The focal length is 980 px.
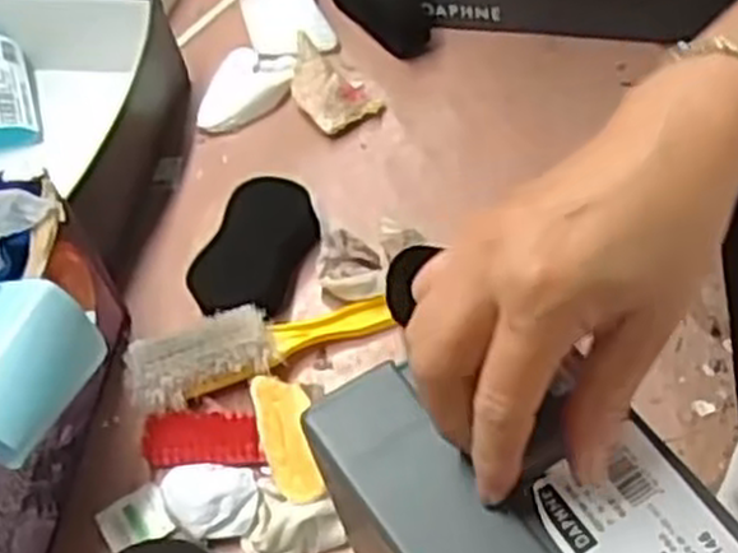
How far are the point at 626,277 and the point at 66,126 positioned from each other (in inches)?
31.68

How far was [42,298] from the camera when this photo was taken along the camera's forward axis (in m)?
0.622

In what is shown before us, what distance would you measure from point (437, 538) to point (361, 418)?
0.054m

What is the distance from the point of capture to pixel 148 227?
2.767 feet

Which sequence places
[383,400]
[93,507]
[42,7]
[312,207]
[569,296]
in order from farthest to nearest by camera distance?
[42,7]
[312,207]
[93,507]
[383,400]
[569,296]

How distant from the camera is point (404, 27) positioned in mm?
949

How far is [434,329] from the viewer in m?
0.318

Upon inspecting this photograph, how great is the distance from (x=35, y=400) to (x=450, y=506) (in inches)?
13.21

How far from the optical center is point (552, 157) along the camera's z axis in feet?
2.701

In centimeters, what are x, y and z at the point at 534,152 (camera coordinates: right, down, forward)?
(14.1, -10.3, 82.6)

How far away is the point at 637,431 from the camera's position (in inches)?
13.22

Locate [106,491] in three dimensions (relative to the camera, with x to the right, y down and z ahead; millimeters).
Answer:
(-175, 148, 695)

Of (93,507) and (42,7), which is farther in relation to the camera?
(42,7)

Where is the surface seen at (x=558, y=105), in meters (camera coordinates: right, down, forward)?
(0.164, -0.145, 0.841)

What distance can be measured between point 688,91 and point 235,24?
29.34 inches

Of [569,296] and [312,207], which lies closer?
[569,296]

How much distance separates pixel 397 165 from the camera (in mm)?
842

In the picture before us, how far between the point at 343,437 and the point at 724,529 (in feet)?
0.449

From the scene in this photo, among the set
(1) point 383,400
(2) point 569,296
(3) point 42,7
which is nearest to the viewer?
(2) point 569,296

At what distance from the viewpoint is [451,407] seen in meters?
0.322

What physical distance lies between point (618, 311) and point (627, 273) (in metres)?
0.014

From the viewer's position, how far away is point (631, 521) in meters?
0.320
